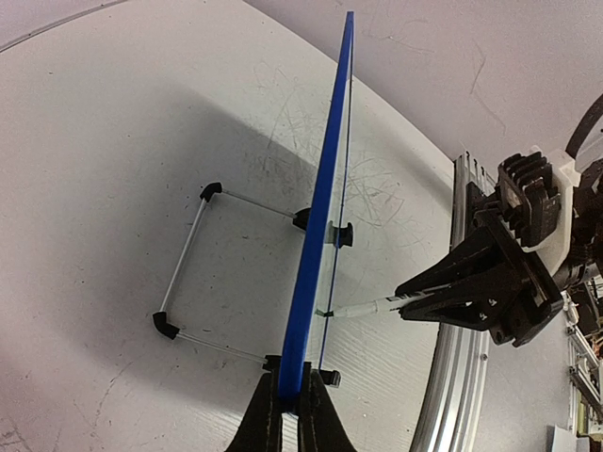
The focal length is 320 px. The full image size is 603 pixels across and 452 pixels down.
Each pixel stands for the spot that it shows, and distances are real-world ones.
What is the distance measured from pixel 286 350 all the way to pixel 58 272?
238mm

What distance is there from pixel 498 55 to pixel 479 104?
4.66 inches

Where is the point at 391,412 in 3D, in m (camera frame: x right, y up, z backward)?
(0.106, -0.210, -0.295)

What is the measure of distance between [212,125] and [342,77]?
0.836 ft

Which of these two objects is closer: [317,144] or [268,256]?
[268,256]

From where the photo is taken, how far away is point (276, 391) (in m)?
0.08

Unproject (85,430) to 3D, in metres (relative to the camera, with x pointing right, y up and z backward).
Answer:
(-0.156, -0.158, -0.169)

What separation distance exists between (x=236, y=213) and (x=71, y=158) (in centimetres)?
18.5

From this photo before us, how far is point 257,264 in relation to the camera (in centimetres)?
31.1

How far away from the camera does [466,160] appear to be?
646mm

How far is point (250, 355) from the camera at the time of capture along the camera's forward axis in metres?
0.26

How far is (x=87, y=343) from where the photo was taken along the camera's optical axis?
0.20 metres

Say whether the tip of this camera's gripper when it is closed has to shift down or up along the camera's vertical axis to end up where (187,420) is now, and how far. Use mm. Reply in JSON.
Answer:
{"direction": "down", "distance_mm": 107}

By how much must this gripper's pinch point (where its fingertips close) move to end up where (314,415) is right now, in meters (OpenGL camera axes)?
(0.005, 0.005, 0.026)

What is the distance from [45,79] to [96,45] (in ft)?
0.33

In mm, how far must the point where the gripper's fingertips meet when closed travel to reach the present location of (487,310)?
172

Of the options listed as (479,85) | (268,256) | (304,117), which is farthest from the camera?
(479,85)

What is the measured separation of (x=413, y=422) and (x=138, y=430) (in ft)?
0.94

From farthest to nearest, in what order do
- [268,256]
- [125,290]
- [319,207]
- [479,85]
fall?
[479,85] > [268,256] > [125,290] > [319,207]

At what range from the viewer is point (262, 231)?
333 mm

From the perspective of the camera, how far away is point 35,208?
0.23 meters

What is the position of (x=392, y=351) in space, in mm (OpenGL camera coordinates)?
(113, -151, -335)

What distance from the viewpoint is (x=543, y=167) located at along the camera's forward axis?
127 millimetres

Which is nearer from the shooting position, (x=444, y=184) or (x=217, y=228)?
(x=217, y=228)

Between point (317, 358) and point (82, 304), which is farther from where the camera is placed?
point (317, 358)

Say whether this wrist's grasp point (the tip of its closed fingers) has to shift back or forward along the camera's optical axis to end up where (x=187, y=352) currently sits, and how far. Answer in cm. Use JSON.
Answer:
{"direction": "forward", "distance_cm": 14.6}

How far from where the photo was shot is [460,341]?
1.237 ft
